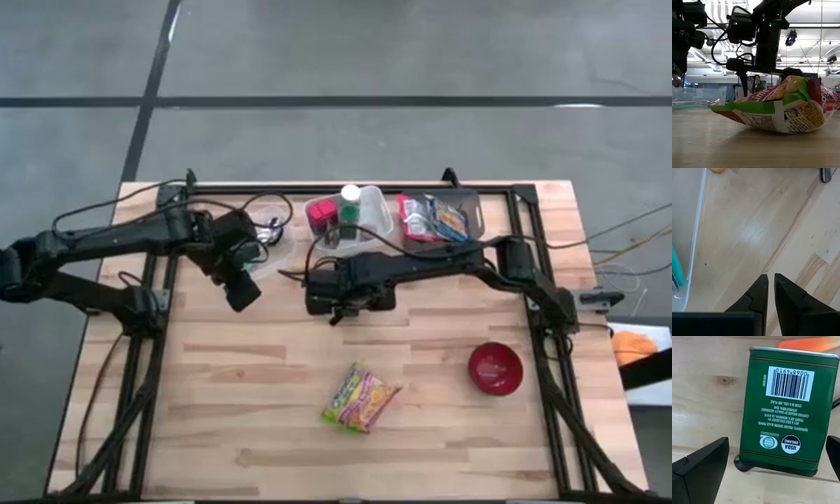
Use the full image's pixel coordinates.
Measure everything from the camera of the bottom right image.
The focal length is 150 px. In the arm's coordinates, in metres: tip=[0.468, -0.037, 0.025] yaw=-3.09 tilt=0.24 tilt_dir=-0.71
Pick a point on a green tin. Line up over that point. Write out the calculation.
Green tin: at (787, 410)
Spot straight below the gripper: (781, 445)
Offset right in the image ≈ 0.003 m
Offset up in the image ≈ 0.026 m
Image right, in the arm's axes = (cos(yaw), sin(yaw)) = (cos(-3.09), sin(-3.09)) = (-0.999, -0.052)
Image up, in the arm's axes = (-sin(yaw), cos(yaw)) = (0.052, -0.999)
Move = offset right × image right + offset up × image up = 0.003 × (-0.999, -0.052) + 0.026 × (0.052, -0.999) = (-0.002, -0.026) m
Target = tip + move = (0.468, -0.037) + (-0.002, -0.026) = (0.466, -0.063) m
Length of the move = √((-0.002)² + (-0.026)²) = 0.026 m
Lined up to begin with (within 0.02 m)? 0.026 ≥ 0.02, so no
